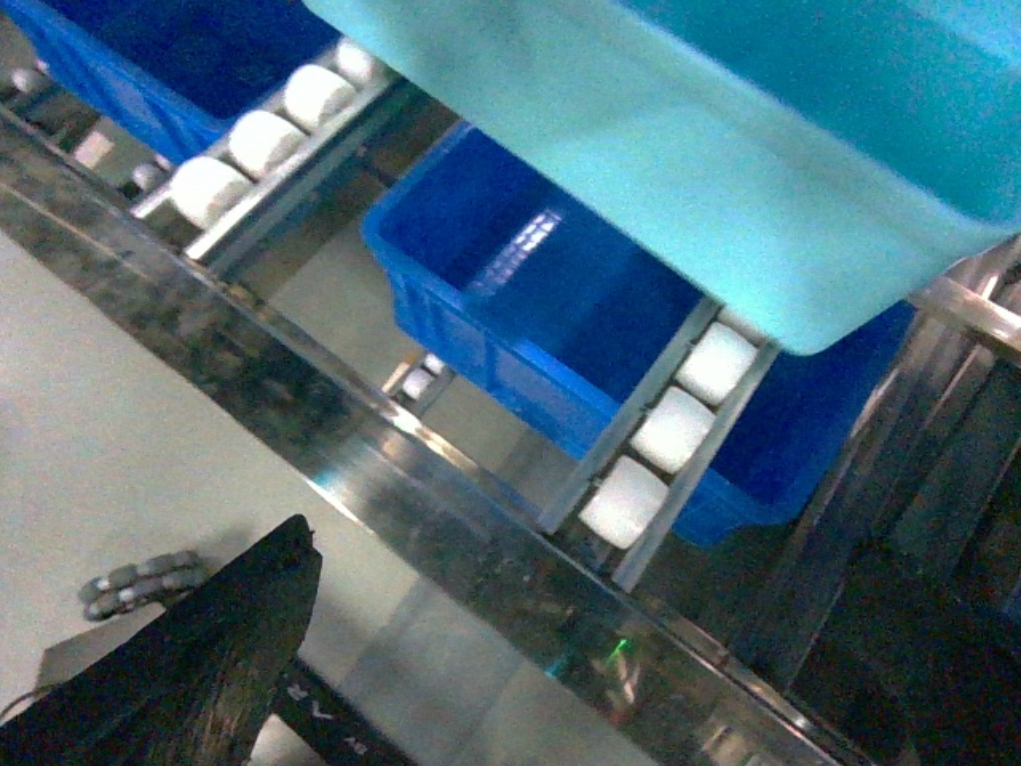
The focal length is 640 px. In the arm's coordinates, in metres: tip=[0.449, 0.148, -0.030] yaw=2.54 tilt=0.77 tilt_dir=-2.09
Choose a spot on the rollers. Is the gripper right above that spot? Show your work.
Rollers: pixel (678, 422)
Where the gripper would land: (577, 544)
Error right in the picture: about 0.041 m
Error up in the picture: about 0.049 m
Picture right, in the arm's axes = (cos(yaw), sin(yaw)) = (cos(2.54), sin(2.54)) = (-0.824, 0.566)
Picture up, in the arm's axes = (-sin(yaw), cos(yaw)) = (-0.566, -0.824)
Move = error right * picture right + error up * picture up = 0.041 * (-0.824, 0.566) + 0.049 * (-0.566, -0.824) = (-0.062, -0.017) m
New position = tip + move = (0.449, 0.148) + (-0.062, -0.017) = (0.387, 0.131) m
Length of the move = sqrt((-0.062)^2 + (-0.017)^2) = 0.064 m
Lined up (within 0.02 m)? 0.064 >= 0.02, so no
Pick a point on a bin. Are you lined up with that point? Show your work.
Bin: pixel (686, 130)
Where the gripper would land: (577, 544)
Error right in the picture: about 0.034 m
Error up in the picture: about 0.130 m
Picture right, in the arm's axes = (cos(yaw), sin(yaw)) = (cos(2.54), sin(2.54)) = (-0.824, 0.566)
Picture up, in the arm's axes = (-sin(yaw), cos(yaw)) = (-0.566, -0.824)
Move = error right * picture right + error up * picture up = 0.034 * (-0.824, 0.566) + 0.130 * (-0.566, -0.824) = (-0.102, -0.088) m
New position = tip + move = (0.449, 0.148) + (-0.102, -0.088) = (0.347, 0.060) m
Length of the move = sqrt((-0.102)^2 + (-0.088)^2) = 0.135 m
Lined up (within 0.02 m)? 0.135 >= 0.02, so no
